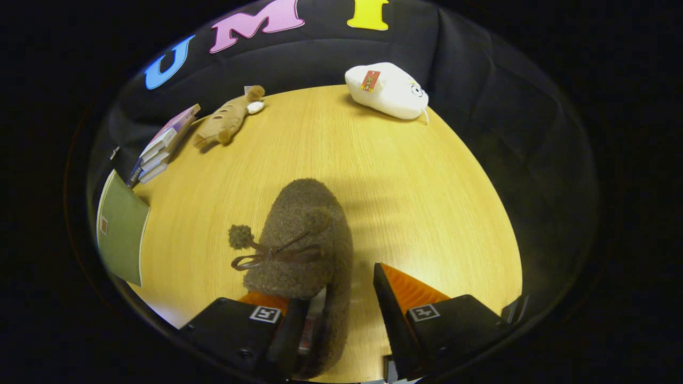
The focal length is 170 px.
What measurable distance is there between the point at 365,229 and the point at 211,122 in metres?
0.425

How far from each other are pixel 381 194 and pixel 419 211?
0.169 feet

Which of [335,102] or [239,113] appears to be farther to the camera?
[335,102]

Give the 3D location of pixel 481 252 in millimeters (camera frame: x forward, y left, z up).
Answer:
(151, -160, -72)

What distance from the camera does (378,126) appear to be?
312mm

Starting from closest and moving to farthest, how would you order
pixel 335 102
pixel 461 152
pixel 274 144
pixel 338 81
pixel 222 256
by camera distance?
pixel 222 256
pixel 461 152
pixel 274 144
pixel 335 102
pixel 338 81

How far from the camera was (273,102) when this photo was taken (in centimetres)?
43.6

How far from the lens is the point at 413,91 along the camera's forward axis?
9.87 inches

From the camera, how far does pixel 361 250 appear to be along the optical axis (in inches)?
6.77

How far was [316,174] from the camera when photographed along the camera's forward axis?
243 mm

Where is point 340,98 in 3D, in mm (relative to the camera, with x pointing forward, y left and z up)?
(412, 14, 319)

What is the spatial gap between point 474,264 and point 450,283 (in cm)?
4.0

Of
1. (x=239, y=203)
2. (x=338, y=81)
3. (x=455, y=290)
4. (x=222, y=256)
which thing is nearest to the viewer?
(x=455, y=290)

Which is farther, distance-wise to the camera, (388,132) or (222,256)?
(388,132)

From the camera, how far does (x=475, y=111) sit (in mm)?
448

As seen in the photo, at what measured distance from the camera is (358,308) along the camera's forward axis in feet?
0.443

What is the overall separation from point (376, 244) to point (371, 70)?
1.098 ft

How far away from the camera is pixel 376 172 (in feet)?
0.779

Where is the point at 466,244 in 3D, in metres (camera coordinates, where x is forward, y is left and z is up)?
(0.161, -0.140, -0.060)

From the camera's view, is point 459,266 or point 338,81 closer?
point 459,266

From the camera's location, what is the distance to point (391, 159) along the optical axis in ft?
0.828

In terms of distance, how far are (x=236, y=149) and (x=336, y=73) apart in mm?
493

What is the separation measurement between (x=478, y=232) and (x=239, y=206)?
1.059 ft
